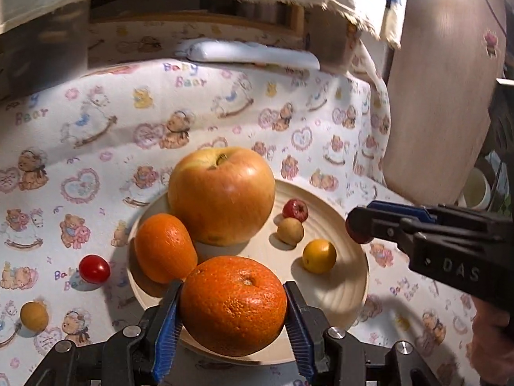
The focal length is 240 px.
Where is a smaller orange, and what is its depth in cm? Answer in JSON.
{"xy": [164, 248], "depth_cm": 14.7}
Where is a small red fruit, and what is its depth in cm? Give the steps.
Location: (295, 210)
Edges: (283, 206), (308, 213)
Size in the image = √((308 - 283)² + (213 - 206)²) = 26 px
True size ≈ 2.5 cm
Distance from the camera = focal length · true size / size in the image = 240 · 2.5 / 26 = 23.1 cm
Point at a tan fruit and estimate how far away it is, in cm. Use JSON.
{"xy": [290, 231], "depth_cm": 20.1}
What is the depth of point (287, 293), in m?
0.102
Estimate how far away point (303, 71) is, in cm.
22.5
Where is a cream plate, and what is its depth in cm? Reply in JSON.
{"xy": [346, 295], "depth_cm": 16.4}
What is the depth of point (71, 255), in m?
0.183
